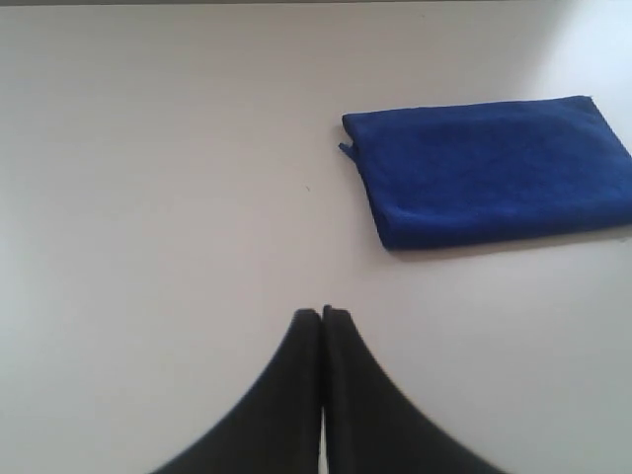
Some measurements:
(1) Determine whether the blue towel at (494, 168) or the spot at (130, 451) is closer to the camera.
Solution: the spot at (130, 451)
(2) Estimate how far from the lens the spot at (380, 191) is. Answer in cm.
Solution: 44.2 centimeters
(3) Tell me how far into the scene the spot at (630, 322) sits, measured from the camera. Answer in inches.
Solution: 15.3 inches
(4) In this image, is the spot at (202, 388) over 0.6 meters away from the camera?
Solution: nope
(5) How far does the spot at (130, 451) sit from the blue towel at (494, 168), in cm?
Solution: 38.3 centimeters
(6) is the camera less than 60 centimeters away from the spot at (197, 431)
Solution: yep
